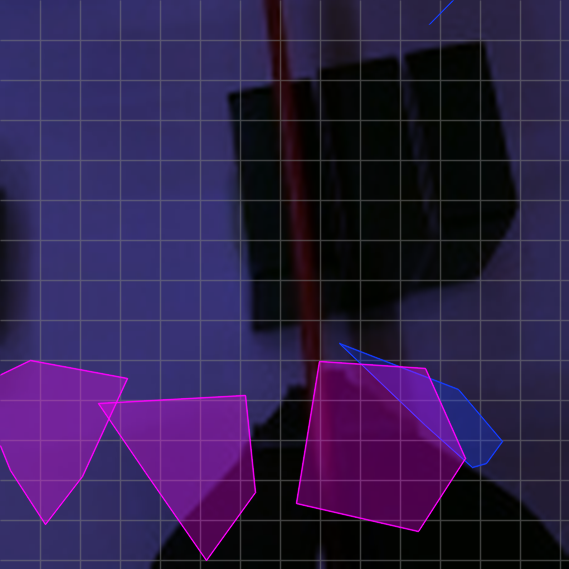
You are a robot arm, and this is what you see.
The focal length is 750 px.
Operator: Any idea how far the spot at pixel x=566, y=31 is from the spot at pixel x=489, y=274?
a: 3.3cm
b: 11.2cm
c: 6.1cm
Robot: c
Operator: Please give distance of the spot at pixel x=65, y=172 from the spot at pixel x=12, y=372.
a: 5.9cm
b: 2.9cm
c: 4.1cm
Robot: c
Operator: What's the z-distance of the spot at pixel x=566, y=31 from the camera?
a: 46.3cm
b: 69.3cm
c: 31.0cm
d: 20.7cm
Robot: d
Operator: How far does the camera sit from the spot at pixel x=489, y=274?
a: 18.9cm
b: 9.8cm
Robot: a
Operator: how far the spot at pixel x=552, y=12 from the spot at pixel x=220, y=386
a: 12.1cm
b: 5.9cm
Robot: a
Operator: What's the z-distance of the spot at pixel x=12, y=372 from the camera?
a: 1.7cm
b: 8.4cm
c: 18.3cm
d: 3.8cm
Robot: c
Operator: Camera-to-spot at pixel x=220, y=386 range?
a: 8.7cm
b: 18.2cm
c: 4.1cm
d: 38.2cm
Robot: b
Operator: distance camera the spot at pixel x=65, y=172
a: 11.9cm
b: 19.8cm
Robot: b
